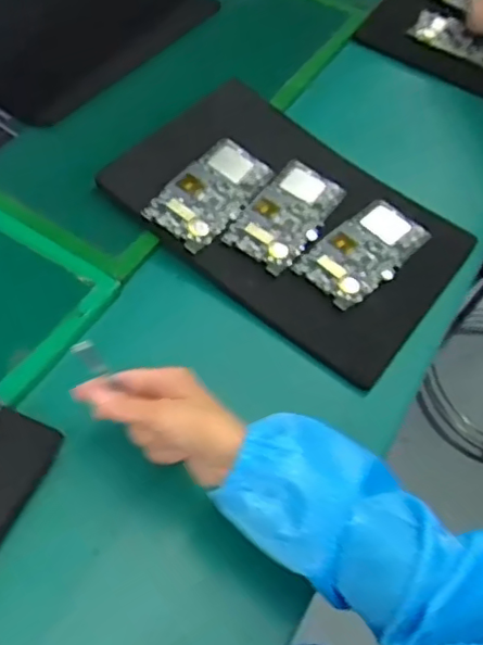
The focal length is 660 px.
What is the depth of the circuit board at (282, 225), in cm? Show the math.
Endpoints: (322, 176), (251, 258)
Physical span ≈ 11.5 cm
Span in the image = √((322 - 251)² + (258 - 176)²) = 108 px
Depth = focal length · physical span / span in the image = 660 · 11.5 / 108 = 70.3 cm
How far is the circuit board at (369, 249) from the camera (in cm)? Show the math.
Endpoints: (321, 291), (405, 215)
Physical span ≈ 11.6 cm
Span in the image = √((405 - 321)² + (291 - 215)²) = 113 px
Depth = focal length · physical span / span in the image = 660 · 11.6 / 113 = 67.8 cm
